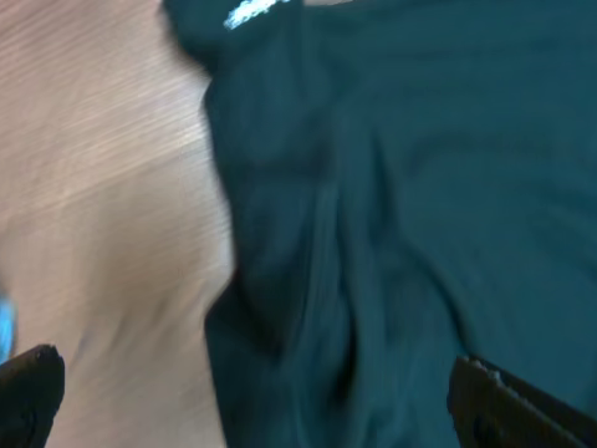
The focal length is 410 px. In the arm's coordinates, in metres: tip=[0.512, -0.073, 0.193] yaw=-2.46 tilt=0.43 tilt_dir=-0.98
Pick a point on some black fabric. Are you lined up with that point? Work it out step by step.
Black fabric: at (433, 126)
Where the gripper would land: (246, 264)
Gap right in the picture ≈ 0.135 m
Gap up in the picture ≈ 0.100 m
Picture right, in the arm's axes = (cos(yaw), sin(yaw)) = (cos(-2.46), sin(-2.46)) = (-0.777, -0.630)
Picture up, in the arm's axes = (-sin(yaw), cos(yaw)) = (0.630, -0.777)
Move = gap right · picture right + gap up · picture up = 0.135 · (-0.777, -0.630) + 0.100 · (0.630, -0.777) = (-0.042, -0.163) m
New position = tip + move = (0.512, -0.073) + (-0.042, -0.163) = (0.470, -0.236) m
Length of the move = √((-0.042)² + (-0.163)²) = 0.168 m
Lined up (within 0.02 m)? 0.168 ≥ 0.02, so no
